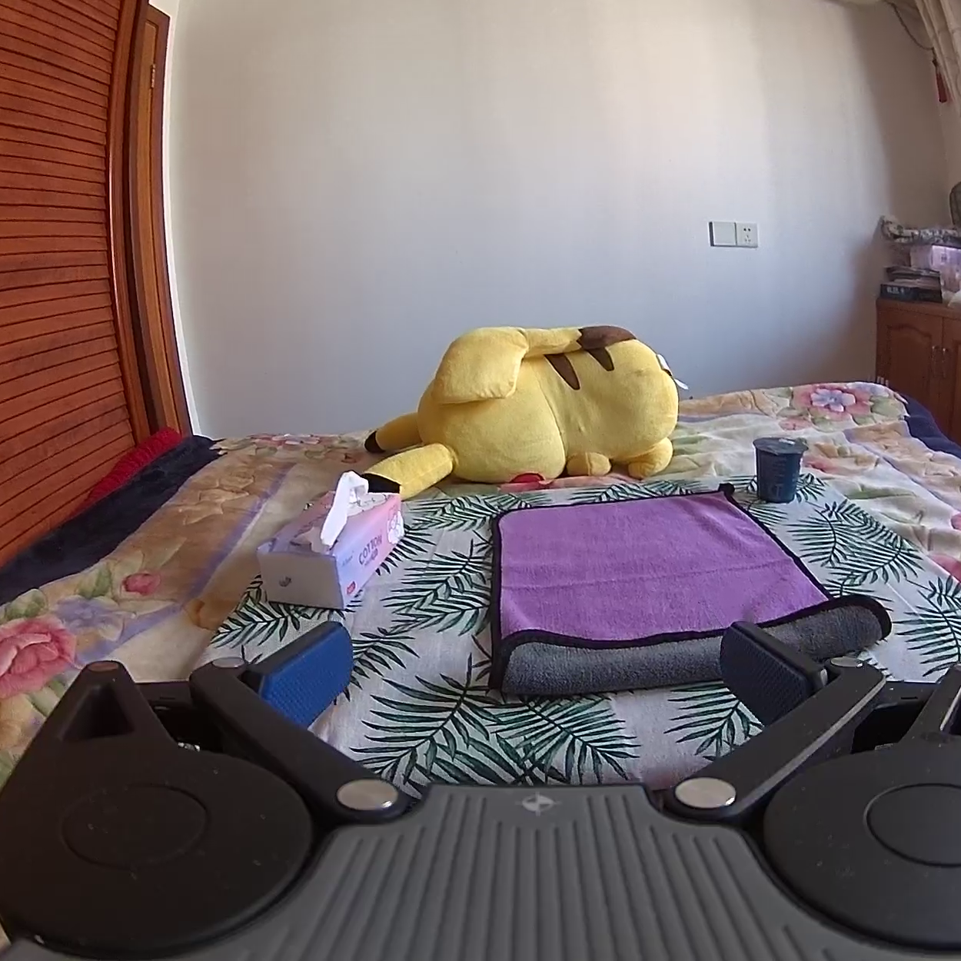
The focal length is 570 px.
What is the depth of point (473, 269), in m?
1.705
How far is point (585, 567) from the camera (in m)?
0.527
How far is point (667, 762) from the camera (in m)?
0.294
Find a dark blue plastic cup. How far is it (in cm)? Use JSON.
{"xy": [780, 456], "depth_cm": 63.7}
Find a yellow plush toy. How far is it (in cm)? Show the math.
Location: (545, 404)
Edges: (514, 328), (526, 473)
Apparent size = √((526 - 514)² + (473 - 328)²) = 145 px
Real size ≈ 21.5 cm
Distance = focal length · real size / apparent size = 570 · 21.5 / 145 = 84.5 cm
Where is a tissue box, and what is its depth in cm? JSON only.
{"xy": [297, 573], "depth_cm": 47.6}
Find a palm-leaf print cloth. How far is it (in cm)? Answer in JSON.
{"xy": [417, 716], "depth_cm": 35.2}
